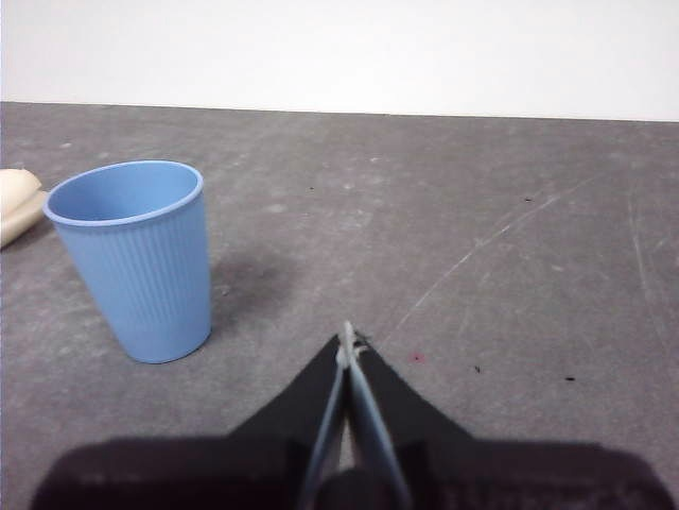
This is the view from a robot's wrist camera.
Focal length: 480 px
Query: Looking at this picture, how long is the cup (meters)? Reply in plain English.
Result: The object referred to as the cup is roughly 0.128 m long.
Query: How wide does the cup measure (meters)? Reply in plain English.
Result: The cup has a width of 0.073 m.
